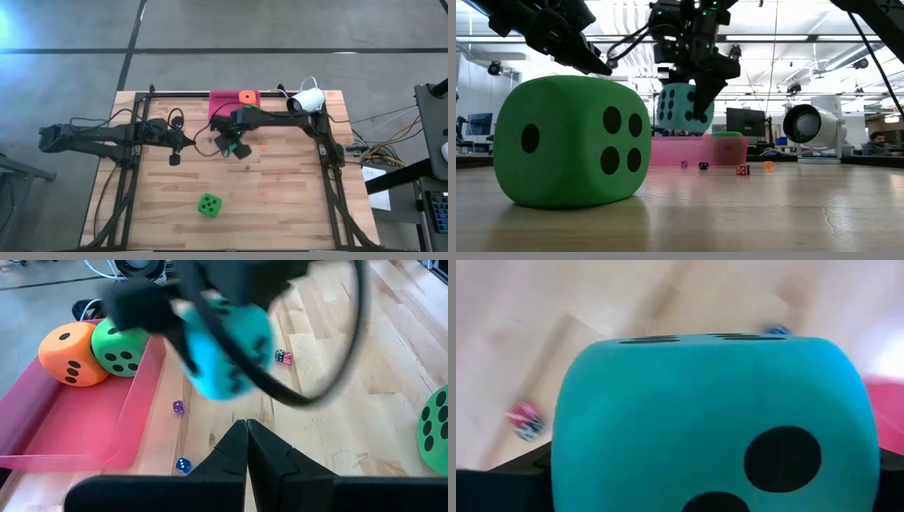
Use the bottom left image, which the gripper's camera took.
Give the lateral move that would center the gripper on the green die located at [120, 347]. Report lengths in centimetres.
Left 17.0 cm.
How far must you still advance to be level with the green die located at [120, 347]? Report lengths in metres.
~0.242 m.
